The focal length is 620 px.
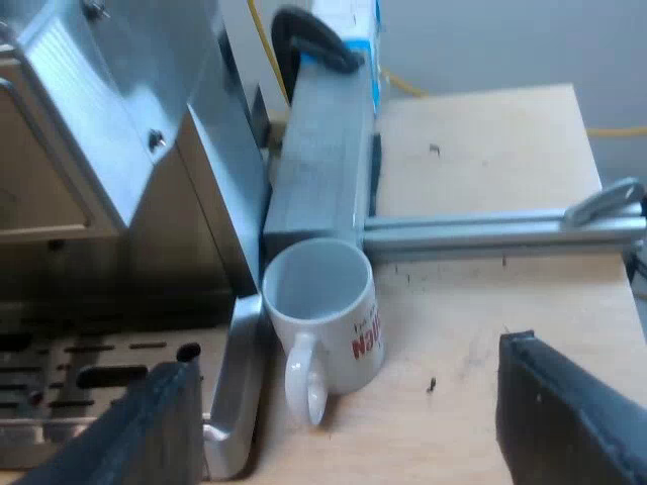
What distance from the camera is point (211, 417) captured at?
423 mm

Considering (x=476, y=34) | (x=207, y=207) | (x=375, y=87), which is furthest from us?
(x=476, y=34)

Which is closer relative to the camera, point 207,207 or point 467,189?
point 207,207

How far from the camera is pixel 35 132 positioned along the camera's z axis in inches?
10.27

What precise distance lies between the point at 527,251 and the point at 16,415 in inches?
16.89

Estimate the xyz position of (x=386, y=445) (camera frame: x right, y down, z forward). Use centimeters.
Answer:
(3.9, 13.9, 44.9)

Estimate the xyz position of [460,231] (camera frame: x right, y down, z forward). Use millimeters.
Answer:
(113, -19, 545)

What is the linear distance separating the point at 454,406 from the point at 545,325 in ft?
0.34

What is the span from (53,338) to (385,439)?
274 millimetres

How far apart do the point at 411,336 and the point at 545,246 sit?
0.480ft

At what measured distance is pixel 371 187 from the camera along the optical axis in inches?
25.31

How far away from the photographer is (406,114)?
732 mm

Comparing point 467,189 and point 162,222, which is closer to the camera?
point 162,222

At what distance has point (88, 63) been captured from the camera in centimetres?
27.9

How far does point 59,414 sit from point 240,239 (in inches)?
7.04

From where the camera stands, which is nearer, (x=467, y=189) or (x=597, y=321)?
(x=597, y=321)

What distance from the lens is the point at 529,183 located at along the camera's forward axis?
0.62m

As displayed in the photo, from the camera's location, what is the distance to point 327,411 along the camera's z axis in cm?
47.5

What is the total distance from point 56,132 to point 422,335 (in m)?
0.33

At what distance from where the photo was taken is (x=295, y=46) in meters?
0.71

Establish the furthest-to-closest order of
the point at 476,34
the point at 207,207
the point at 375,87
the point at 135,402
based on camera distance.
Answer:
1. the point at 476,34
2. the point at 375,87
3. the point at 207,207
4. the point at 135,402

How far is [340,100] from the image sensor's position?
2.070 feet

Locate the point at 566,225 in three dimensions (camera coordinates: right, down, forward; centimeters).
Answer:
(20.0, -2.4, 53.0)
